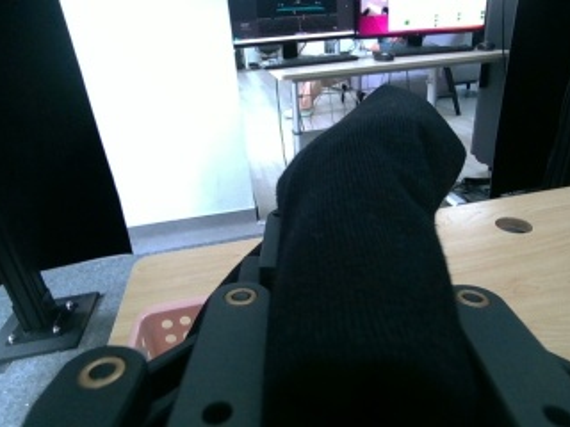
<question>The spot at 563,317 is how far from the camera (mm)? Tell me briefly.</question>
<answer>The spot at 563,317 has a depth from the camera of 384 mm.</answer>
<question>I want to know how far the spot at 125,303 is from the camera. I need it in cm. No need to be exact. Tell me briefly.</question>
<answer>From the viewpoint of this photo, the spot at 125,303 is 48 cm away.</answer>
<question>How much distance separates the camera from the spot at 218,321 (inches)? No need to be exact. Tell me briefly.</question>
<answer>The spot at 218,321 lies at roughly 3 in from the camera.</answer>
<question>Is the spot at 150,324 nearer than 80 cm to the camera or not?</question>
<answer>Yes.</answer>
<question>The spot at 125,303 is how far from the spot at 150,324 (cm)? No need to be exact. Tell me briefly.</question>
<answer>The straight-line distance between the spot at 150,324 and the spot at 125,303 is 17 cm.</answer>
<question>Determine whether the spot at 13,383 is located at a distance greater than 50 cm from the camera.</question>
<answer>Yes.</answer>
